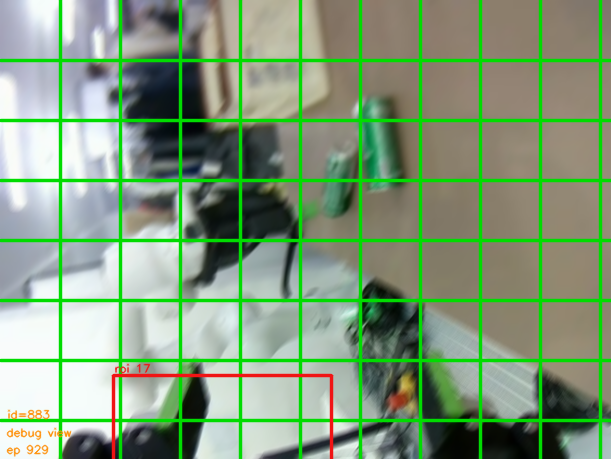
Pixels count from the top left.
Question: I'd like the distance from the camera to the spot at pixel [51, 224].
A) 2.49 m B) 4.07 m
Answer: A) 2.49 m

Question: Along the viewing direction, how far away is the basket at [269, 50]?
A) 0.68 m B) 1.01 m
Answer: A) 0.68 m

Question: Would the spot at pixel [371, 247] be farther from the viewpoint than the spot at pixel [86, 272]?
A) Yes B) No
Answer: B) No

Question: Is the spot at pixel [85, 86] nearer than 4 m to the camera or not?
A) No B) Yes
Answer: B) Yes

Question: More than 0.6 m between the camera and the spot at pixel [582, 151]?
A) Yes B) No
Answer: B) No

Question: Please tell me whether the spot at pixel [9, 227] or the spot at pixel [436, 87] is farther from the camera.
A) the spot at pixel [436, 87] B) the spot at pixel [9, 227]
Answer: B) the spot at pixel [9, 227]

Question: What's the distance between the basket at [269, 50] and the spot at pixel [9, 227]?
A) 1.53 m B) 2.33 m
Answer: B) 2.33 m

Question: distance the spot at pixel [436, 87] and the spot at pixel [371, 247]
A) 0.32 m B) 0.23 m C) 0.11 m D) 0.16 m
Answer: A) 0.32 m

